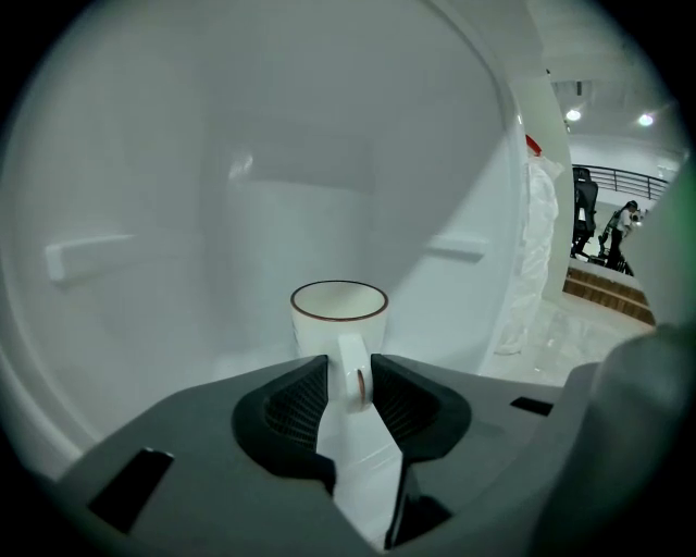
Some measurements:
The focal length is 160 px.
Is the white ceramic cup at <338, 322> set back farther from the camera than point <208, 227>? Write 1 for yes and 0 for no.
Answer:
0
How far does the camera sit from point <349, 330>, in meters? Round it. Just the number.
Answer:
0.10
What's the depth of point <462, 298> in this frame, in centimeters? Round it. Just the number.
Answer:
12
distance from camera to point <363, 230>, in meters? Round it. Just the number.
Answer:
0.21
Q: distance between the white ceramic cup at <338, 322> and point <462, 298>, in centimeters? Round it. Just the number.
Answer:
11
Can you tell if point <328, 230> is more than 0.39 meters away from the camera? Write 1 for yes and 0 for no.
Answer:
0
